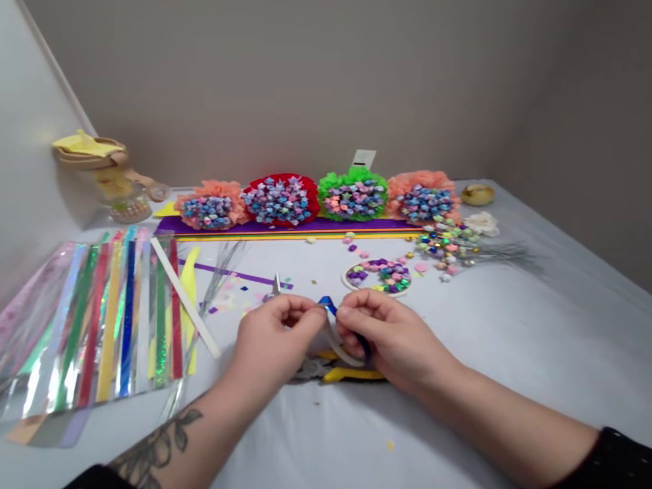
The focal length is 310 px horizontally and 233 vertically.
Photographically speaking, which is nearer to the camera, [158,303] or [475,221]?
[158,303]

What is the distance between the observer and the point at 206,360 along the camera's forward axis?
0.353 meters

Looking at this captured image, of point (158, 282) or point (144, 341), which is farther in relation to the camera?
point (158, 282)

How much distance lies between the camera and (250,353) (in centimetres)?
27.4

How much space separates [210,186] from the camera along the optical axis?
0.473 metres

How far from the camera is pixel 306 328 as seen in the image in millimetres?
298

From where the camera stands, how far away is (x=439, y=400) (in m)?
0.285

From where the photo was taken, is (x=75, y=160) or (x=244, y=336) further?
(x=75, y=160)

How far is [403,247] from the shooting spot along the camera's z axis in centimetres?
50.2

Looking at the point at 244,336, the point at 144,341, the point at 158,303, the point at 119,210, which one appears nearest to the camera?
the point at 244,336

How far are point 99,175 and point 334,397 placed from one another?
49.3 cm

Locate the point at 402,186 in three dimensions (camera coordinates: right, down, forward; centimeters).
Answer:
(12.5, -12.8, 51.8)

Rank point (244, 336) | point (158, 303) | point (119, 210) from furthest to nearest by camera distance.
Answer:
point (119, 210)
point (158, 303)
point (244, 336)

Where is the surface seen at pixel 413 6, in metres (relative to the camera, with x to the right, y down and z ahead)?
(0.250, -0.897, 0.805)

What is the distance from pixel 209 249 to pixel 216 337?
0.181m

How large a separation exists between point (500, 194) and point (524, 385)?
0.468m

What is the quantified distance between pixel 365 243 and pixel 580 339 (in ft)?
0.928

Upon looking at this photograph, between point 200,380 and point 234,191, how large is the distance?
331mm

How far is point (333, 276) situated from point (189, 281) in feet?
0.645

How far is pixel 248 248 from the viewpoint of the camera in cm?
48.6

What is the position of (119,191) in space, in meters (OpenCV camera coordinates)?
(-0.341, -0.115, 0.482)

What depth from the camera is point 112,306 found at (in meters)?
0.367

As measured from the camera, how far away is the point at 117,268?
0.399 metres
